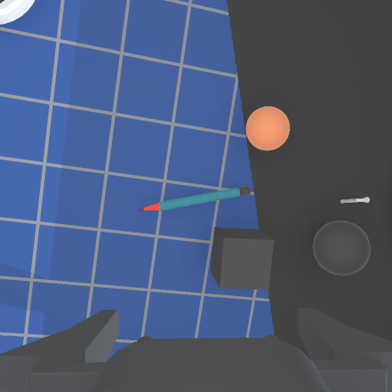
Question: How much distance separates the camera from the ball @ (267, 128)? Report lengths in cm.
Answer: 34.4 cm

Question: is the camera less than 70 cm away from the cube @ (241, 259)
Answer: yes

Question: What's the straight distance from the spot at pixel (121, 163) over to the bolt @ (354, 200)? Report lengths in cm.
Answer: 25.3 cm

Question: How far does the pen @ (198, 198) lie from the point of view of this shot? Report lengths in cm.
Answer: 37.8 cm

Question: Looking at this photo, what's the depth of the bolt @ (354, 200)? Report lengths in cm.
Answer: 40.5 cm

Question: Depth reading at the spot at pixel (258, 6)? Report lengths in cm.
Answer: 37.1 cm

